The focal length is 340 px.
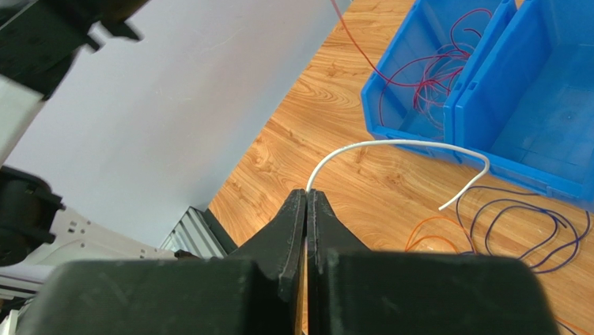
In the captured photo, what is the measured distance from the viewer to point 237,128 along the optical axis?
2.884 feet

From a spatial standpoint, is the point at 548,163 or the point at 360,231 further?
the point at 360,231

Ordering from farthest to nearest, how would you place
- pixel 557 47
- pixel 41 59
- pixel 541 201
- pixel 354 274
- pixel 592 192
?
pixel 557 47, pixel 541 201, pixel 592 192, pixel 41 59, pixel 354 274

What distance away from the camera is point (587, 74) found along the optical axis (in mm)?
420

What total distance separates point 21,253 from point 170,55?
1.596ft

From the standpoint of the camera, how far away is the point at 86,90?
68.2 centimetres

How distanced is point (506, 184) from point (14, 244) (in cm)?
57.9

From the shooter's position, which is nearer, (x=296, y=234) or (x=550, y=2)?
(x=296, y=234)

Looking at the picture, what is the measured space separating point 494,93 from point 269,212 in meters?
0.452

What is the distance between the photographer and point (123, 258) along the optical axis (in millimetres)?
482

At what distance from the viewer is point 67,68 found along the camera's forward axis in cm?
27.0

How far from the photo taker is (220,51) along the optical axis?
2.574 feet

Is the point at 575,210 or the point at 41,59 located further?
the point at 575,210

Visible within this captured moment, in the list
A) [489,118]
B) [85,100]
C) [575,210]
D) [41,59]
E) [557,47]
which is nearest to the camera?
[41,59]

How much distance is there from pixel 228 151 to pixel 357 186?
423mm

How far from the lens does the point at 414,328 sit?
3.0 cm

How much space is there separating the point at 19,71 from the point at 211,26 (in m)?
0.554

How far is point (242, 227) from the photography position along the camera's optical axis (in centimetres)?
73.2

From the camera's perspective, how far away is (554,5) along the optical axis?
0.412m

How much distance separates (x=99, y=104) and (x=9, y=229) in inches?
15.69

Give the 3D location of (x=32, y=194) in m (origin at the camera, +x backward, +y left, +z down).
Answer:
(-0.405, 0.310, 0.031)

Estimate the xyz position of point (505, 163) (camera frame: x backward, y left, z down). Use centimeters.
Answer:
(-38.6, -24.3, -0.5)

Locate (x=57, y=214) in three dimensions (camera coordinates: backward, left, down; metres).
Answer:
(-0.428, 0.296, 0.058)
